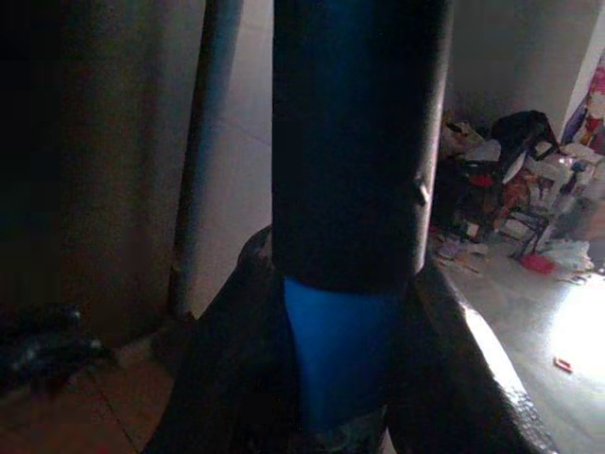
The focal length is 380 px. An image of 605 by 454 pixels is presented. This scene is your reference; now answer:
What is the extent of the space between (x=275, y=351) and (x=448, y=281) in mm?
33

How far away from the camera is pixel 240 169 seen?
0.955 meters

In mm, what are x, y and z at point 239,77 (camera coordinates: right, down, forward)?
(-148, -353, 917)

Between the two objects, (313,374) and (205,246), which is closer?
(313,374)

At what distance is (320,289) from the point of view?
0.060 metres

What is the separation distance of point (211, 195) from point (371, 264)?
997 mm

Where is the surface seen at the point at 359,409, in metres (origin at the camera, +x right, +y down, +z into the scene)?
(0.010, 0.033, 0.068)

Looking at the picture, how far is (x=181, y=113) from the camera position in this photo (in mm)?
864

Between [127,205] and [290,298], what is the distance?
888 millimetres

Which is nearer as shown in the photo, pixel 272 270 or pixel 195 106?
pixel 272 270

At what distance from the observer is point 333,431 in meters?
0.068

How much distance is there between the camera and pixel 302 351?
0.064 m

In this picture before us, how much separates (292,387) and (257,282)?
0.060 ft

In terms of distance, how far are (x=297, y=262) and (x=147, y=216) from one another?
919mm

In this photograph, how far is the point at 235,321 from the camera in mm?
60

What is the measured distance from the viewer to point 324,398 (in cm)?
6.6

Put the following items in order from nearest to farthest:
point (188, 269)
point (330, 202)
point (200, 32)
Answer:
point (330, 202), point (200, 32), point (188, 269)

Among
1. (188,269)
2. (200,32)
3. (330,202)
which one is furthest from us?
(188,269)

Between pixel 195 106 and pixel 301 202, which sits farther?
pixel 195 106

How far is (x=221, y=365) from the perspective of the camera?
5.7cm

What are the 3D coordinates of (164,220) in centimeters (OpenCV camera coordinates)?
(-33.7, -1.0, 94.3)

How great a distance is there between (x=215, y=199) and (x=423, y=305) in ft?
3.319

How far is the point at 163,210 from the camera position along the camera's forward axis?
0.929m
